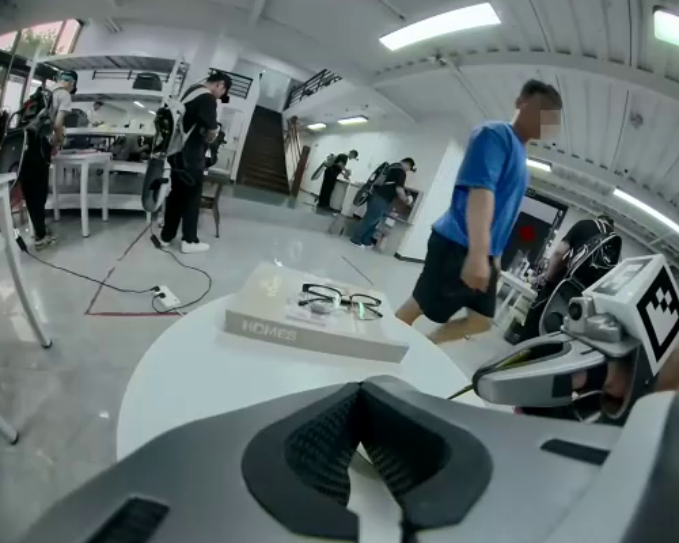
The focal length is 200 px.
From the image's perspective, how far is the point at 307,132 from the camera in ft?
18.69

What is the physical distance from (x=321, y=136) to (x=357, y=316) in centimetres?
693.2

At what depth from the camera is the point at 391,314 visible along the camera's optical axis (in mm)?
369

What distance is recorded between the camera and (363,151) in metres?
4.48

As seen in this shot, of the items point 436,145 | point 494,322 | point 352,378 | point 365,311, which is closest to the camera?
point 352,378

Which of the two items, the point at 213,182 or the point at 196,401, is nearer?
the point at 196,401

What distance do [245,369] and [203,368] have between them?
4.9 cm

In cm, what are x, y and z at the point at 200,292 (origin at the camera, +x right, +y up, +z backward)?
(-97.4, -13.5, -129.0)

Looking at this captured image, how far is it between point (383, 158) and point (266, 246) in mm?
3254

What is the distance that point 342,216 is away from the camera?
395.5 centimetres

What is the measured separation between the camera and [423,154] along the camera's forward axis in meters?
3.39

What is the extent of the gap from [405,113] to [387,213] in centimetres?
202.2

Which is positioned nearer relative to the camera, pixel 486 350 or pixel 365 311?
pixel 365 311

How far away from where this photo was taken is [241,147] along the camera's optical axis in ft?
13.45

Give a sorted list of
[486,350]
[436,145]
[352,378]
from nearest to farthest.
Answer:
[352,378]
[486,350]
[436,145]

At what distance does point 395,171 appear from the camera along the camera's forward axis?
3.16 meters

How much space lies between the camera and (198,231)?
217.6 centimetres

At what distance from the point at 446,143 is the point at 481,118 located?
2.493 ft

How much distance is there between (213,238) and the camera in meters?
2.14

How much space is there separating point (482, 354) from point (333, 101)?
557.0 centimetres

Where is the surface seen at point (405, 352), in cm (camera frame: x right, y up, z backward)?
(10.3, -12.8, -29.6)

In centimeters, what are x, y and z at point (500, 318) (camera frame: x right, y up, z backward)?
(270.0, -76.4, -278.6)

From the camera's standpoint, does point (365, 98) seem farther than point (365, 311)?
Yes
